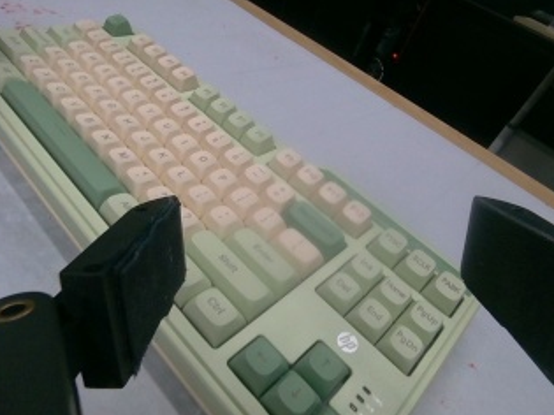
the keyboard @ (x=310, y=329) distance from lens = 17.4 cm.
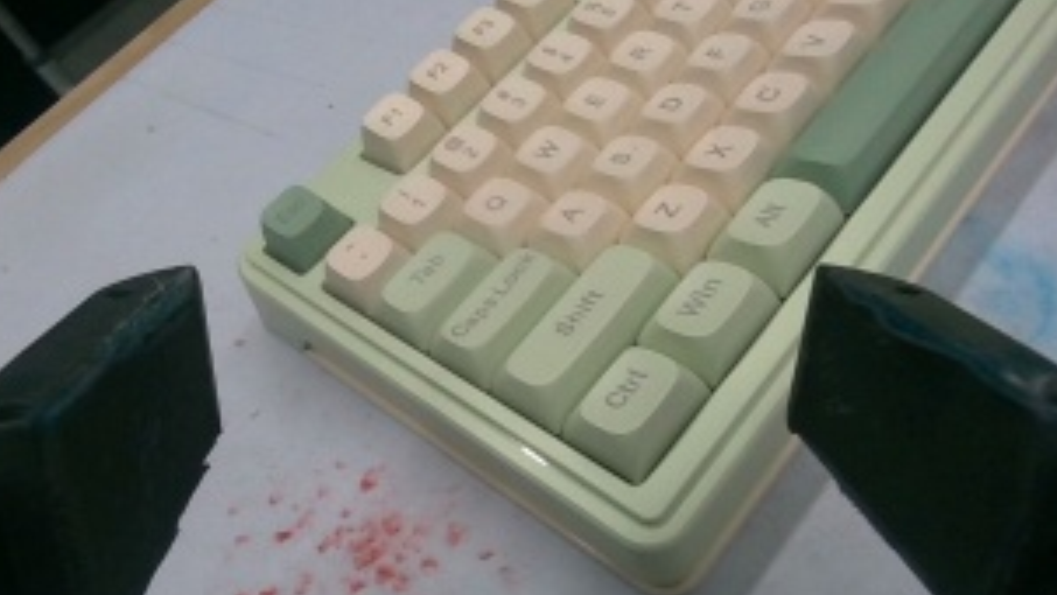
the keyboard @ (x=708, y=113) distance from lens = 17.2 cm.
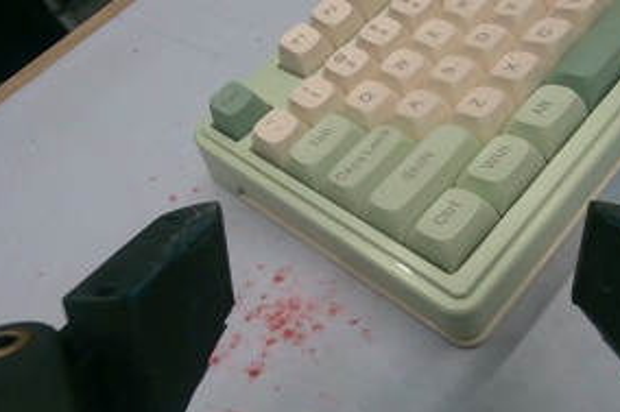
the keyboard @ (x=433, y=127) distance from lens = 15.6 cm.
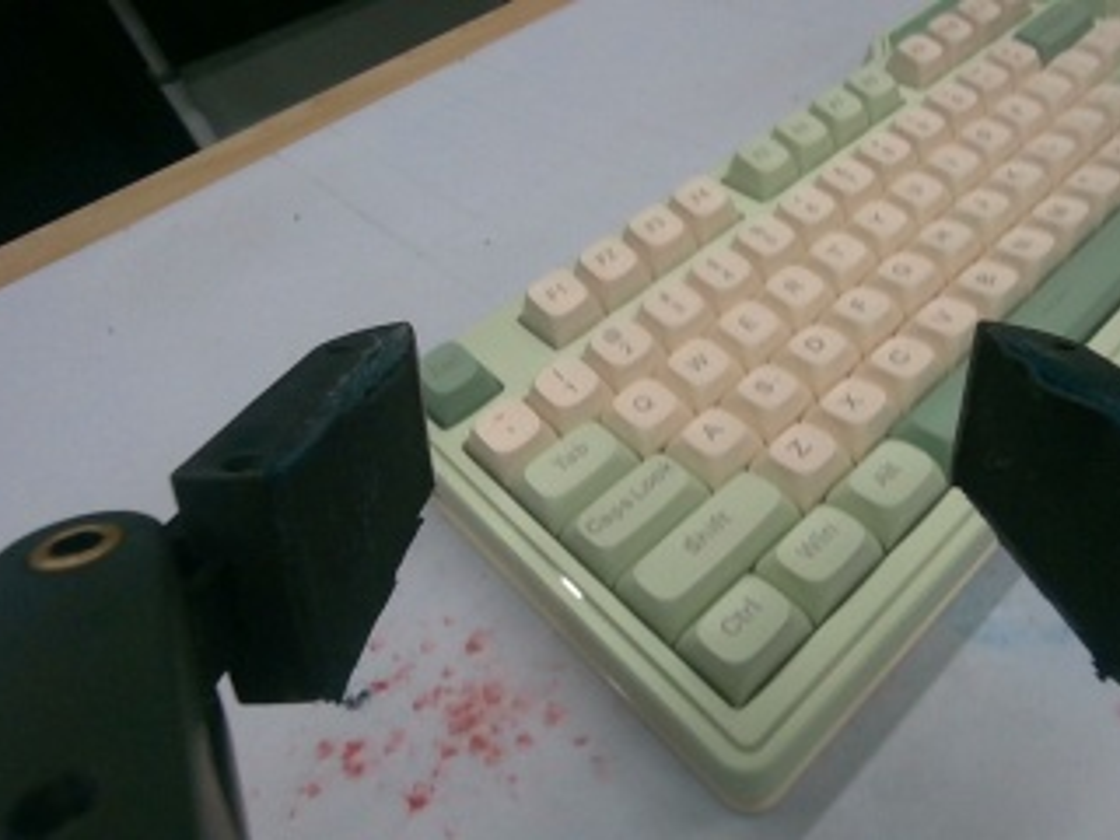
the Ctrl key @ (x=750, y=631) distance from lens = 14.8 cm.
